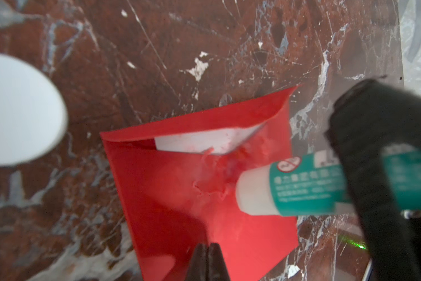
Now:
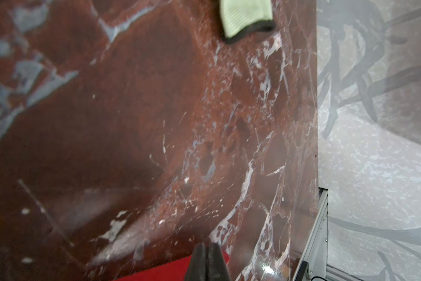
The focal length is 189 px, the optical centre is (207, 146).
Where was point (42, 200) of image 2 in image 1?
[136, 8]
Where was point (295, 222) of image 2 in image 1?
hidden
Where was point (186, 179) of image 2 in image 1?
[260, 44]
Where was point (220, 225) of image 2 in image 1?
[300, 114]
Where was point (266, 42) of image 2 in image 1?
out of view
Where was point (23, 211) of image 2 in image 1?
[122, 13]
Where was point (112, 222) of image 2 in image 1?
[196, 60]
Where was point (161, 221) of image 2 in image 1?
[240, 81]
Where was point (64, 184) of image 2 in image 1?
out of view
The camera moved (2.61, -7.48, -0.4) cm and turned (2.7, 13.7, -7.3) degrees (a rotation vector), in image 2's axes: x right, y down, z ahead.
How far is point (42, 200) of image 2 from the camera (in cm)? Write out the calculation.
In image 1: (136, 8)
Lens distortion: small, but non-square pixels can throw off triangulation
Depth: about 7.6 cm
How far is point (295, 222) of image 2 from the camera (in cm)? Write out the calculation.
In image 1: hidden, so can't triangulate
Depth: about 33.6 cm
